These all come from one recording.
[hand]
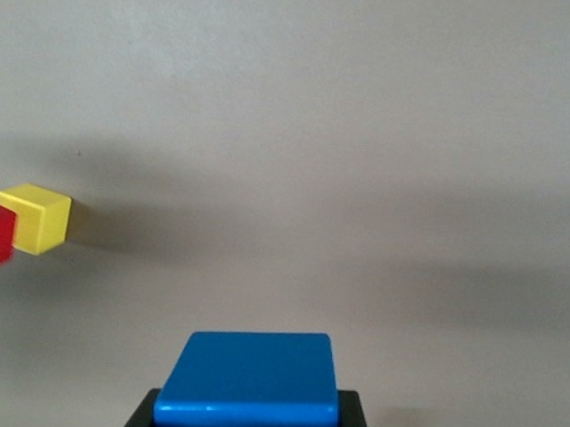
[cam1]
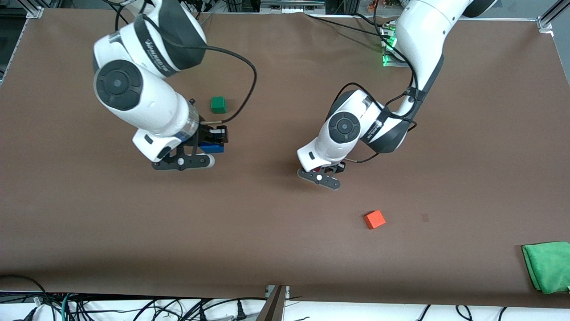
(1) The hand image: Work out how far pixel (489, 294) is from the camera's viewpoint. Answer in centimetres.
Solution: 47.5 cm
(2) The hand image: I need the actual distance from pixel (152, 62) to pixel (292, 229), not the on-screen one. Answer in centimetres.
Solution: 20.2 cm
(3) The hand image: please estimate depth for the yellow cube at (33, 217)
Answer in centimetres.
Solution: 45.4 cm
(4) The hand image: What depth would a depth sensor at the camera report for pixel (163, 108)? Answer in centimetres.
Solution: 47.2 cm
